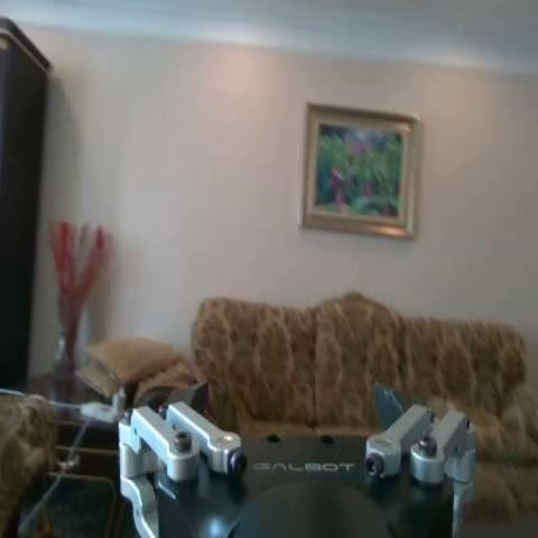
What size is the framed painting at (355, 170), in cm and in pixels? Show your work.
Actual size: about 77.6 cm
Edges: (305, 168), (416, 174)
Size in the image = sqrt((416 - 305)^2 + (174 - 168)^2) = 111 px
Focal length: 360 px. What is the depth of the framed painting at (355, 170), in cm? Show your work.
Distance = focal length * actual size / size in the image = 360 * 77.6 / 111 = 251.7 cm
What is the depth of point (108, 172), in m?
2.484
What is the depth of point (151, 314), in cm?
244.2
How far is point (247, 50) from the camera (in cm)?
255.2
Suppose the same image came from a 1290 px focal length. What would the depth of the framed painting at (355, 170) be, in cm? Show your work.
Distance = focal length * actual size / size in the image = 1290 * 77.6 / 111 = 901.8 cm
